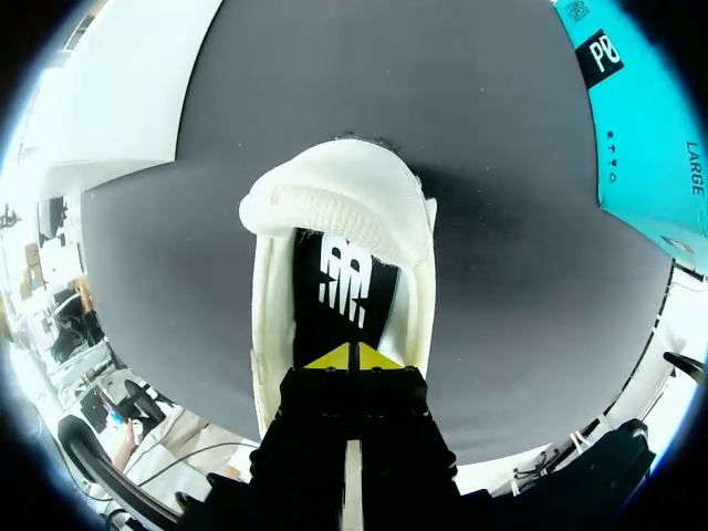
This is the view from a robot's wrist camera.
| the black insole @ (344, 276) vs the surface at (485, 276) nearer | the black insole @ (344, 276) |
| the surface at (278, 163) vs the surface at (365, 279) nearer | the surface at (365, 279) |
| depth to the surface at (263, 77) | 137 mm |
| the surface at (298, 142) depth (from camera) | 150 mm |
| the surface at (441, 190) distance to camera | 148 mm |
| estimated depth of the surface at (418, 84) | 129 mm |
